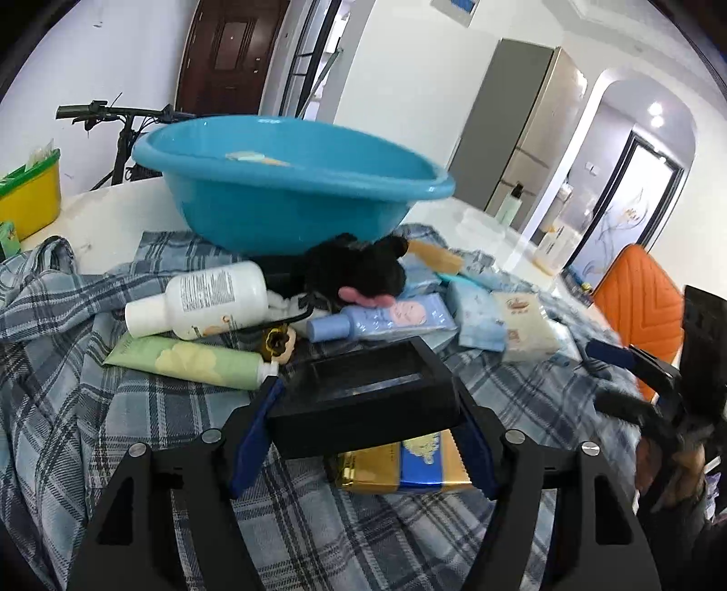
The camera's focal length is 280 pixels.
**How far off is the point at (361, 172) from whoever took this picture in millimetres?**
382 mm.

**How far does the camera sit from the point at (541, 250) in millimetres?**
445 mm.

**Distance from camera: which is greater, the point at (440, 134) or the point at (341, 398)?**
The point at (440, 134).

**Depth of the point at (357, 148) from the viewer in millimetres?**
376 mm.

